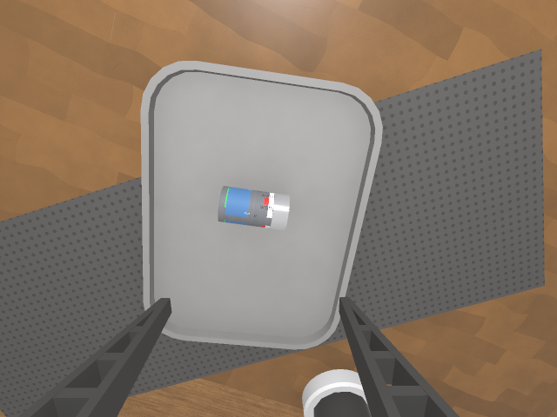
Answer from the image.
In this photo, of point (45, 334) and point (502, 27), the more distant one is point (45, 334).
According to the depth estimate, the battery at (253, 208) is twenty-four centimetres from the camera.
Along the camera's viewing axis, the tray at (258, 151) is twenty-six centimetres out.
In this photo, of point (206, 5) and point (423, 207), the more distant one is point (423, 207).
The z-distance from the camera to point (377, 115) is twenty-four centimetres.
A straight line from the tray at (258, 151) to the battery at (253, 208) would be six centimetres long.
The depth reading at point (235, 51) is twenty-four centimetres.
